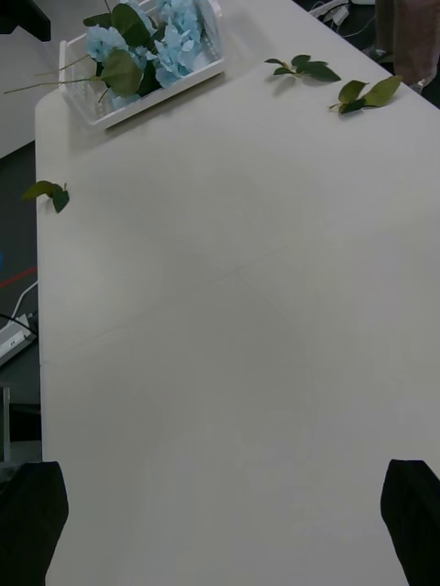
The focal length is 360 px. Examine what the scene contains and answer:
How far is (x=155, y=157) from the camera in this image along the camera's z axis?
0.724 meters

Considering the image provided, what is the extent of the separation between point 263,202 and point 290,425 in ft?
1.106

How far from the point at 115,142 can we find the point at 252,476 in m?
0.728

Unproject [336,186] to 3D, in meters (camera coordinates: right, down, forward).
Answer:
(0.182, -0.162, 0.537)

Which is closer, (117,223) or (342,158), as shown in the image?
(342,158)

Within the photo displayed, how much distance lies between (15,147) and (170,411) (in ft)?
9.151

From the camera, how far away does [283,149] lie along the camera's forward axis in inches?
24.15

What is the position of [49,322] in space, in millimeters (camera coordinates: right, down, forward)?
(-275, 47, 594)

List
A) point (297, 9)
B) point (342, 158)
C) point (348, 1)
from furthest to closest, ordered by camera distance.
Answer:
point (348, 1), point (297, 9), point (342, 158)

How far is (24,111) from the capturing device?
239.1 centimetres

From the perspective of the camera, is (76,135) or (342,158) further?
(76,135)

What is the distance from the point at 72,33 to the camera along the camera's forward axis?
2.082m

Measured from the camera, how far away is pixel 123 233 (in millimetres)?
642

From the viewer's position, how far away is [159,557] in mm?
376

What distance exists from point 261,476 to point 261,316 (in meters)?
0.190

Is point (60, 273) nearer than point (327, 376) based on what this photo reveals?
No

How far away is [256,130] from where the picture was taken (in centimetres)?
66.2

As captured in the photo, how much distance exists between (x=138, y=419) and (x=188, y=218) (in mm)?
329

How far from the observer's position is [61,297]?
615 millimetres

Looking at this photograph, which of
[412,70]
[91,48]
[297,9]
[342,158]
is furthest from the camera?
[412,70]

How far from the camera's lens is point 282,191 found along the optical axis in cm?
56.7

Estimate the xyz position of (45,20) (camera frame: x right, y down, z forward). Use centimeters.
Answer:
(-17.1, -27.6, 35.9)

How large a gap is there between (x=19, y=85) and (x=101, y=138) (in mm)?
1913
